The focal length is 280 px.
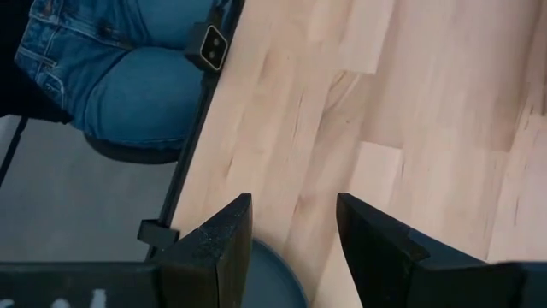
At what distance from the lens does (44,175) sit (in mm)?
1386

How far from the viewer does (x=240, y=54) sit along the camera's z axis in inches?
14.57

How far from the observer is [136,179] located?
4.010 feet

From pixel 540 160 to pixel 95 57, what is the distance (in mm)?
628

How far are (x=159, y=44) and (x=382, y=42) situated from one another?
40.9 centimetres

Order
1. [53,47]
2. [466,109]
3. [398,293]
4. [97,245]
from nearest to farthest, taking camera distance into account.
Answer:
[398,293] < [466,109] < [53,47] < [97,245]

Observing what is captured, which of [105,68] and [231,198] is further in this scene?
[105,68]

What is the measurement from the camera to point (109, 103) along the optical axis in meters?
0.51

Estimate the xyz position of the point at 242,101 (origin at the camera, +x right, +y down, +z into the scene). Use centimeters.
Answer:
(-3.7, -7.0, 35.6)

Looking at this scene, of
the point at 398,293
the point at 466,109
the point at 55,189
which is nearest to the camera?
the point at 398,293

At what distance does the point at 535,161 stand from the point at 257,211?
27.6 cm

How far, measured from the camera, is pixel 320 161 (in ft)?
1.03

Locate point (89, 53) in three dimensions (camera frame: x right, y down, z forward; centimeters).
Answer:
(-31.7, -17.9, 48.0)

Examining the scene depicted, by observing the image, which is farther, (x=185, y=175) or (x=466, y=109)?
(x=185, y=175)

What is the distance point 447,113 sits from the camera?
11.21 inches

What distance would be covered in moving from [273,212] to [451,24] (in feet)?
0.94

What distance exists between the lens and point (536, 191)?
0.25 metres

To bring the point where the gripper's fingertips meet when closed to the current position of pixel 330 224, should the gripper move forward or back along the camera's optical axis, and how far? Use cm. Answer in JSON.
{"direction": "forward", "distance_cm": 18.9}

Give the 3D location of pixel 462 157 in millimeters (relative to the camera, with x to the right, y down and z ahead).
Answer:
(189, 1, 273)

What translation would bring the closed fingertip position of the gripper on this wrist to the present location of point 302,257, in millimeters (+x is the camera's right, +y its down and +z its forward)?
(22, 90, 191)

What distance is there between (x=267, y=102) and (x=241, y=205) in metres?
0.27

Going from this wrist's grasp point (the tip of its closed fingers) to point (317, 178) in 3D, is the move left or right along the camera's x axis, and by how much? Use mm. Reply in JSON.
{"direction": "right", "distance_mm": 41}

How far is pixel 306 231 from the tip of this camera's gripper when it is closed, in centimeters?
20.6

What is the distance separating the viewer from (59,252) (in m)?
1.27

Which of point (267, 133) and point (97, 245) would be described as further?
point (97, 245)

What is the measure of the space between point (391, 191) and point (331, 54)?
17.3cm

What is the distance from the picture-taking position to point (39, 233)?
1.33 meters
